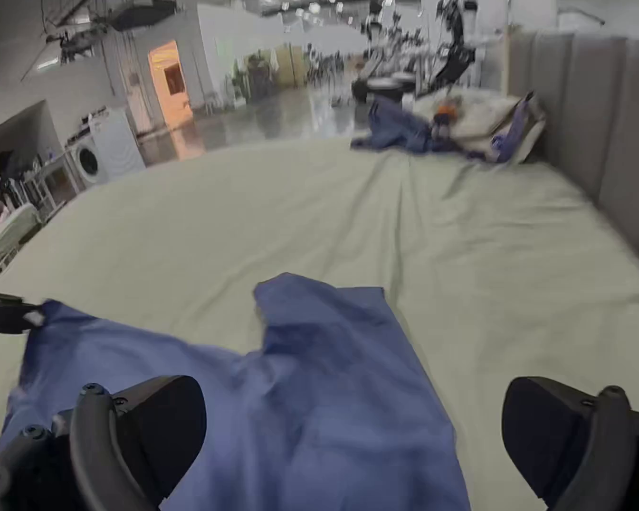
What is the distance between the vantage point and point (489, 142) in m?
0.50

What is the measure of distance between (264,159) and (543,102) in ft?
2.38

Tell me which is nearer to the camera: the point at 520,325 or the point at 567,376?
the point at 567,376

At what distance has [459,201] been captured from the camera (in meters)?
0.40

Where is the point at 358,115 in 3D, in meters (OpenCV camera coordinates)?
(0.438, -1.696, 2.974)

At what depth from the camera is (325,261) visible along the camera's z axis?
0.34 metres

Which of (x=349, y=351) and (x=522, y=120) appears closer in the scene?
(x=349, y=351)

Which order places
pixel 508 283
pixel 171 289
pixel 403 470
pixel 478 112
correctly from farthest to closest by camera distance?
pixel 478 112 → pixel 171 289 → pixel 508 283 → pixel 403 470

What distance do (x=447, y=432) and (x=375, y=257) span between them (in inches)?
8.49

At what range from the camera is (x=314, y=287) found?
0.28 m

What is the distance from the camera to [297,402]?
20.7 cm

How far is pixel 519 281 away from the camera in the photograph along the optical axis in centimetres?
25.5

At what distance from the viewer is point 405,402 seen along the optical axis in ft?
0.62

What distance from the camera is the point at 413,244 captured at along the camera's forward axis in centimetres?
33.5

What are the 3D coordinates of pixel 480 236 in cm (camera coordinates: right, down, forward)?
(21.9, -2.7, 32.6)

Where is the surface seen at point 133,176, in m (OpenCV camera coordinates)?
(-0.733, -0.300, 0.876)

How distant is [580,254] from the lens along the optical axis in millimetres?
257

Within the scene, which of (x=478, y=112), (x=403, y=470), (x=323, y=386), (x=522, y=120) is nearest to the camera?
(x=403, y=470)

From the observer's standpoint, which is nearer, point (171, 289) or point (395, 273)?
point (395, 273)

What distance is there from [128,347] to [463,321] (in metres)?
0.39

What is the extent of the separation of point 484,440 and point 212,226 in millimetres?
479

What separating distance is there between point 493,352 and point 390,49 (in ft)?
13.12

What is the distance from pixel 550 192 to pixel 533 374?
0.39m
